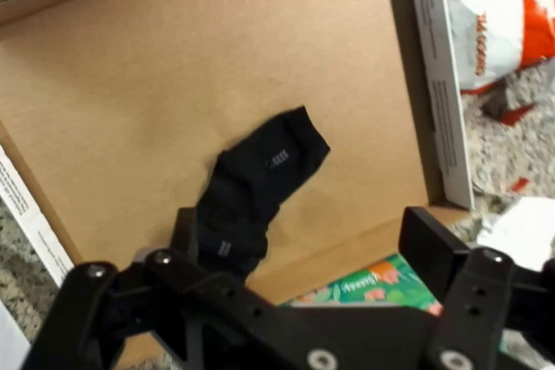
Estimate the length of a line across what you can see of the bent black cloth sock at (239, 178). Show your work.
Physical size: about 7.8 cm
Edge pixels: (215, 163), (281, 204)
Size in pixels = sqrt((281 - 215)^2 + (204 - 163)^2) = 78 px
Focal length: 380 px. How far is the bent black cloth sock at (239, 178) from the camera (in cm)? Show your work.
Distance from the camera = focal length * physical size / size in pixels = 380 * 7.8 / 78 = 38.0 cm
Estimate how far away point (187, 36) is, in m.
0.324
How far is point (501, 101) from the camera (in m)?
0.387
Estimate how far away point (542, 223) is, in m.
0.441
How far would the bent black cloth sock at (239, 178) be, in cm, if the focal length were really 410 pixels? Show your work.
Distance from the camera = focal length * physical size / size in pixels = 410 * 7.8 / 78 = 41.0 cm
